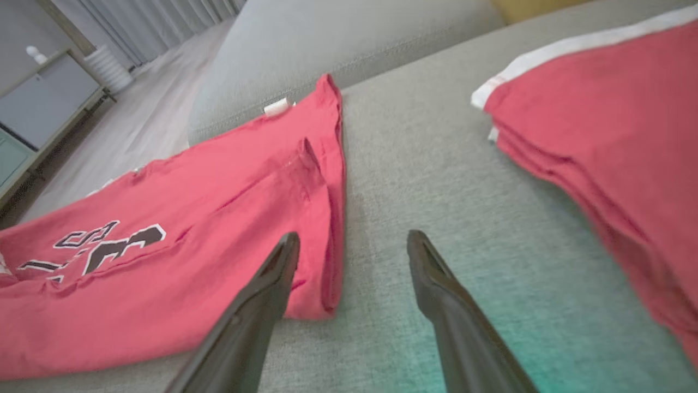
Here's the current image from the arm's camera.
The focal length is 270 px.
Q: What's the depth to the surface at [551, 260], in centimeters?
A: 10.6 cm.
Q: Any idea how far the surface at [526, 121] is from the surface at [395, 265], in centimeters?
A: 8.9 cm.
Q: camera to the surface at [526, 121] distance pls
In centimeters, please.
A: 12.2 cm.
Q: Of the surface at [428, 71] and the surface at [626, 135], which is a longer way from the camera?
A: The surface at [428, 71].
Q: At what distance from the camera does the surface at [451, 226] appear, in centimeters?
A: 12.8 cm.
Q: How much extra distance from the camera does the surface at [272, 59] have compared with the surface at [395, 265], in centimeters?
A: 30.7 cm.
